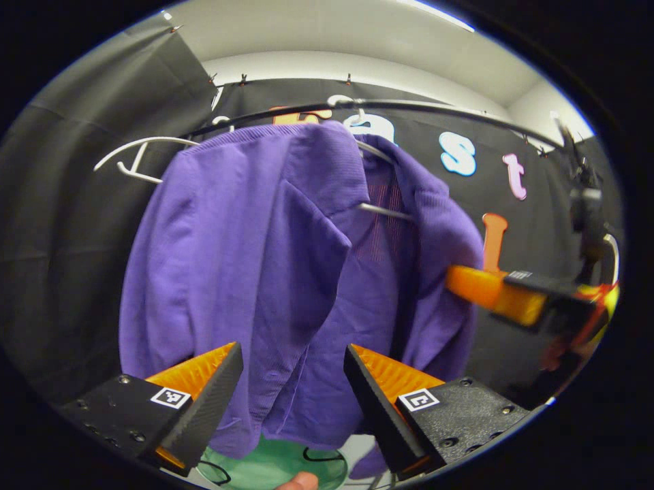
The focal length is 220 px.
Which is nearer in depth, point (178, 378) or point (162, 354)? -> Point (178, 378)
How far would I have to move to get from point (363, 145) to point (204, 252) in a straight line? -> About 242 millimetres
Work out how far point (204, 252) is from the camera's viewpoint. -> About 164 millimetres
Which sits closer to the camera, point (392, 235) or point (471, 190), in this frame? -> Point (392, 235)
